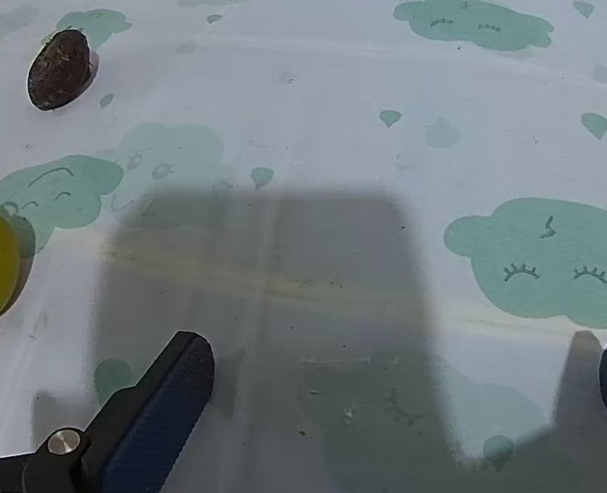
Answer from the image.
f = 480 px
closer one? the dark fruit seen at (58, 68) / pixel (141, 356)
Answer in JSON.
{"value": "pixel (141, 356)"}
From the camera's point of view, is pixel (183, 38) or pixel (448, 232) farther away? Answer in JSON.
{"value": "pixel (183, 38)"}
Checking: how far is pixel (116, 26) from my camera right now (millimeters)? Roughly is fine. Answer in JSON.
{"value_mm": 228}
